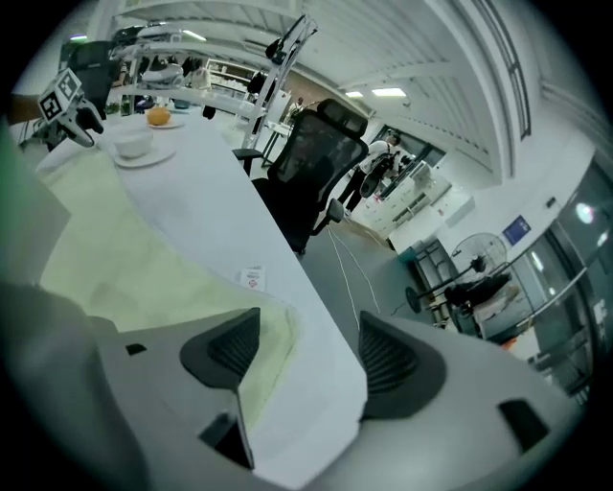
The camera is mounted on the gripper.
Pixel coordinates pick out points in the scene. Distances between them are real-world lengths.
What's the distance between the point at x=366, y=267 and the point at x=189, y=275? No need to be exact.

182 centimeters

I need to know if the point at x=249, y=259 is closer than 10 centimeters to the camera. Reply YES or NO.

NO

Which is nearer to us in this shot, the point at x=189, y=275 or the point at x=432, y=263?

The point at x=189, y=275

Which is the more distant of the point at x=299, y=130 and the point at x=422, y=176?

The point at x=422, y=176

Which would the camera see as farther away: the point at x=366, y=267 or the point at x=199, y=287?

The point at x=366, y=267

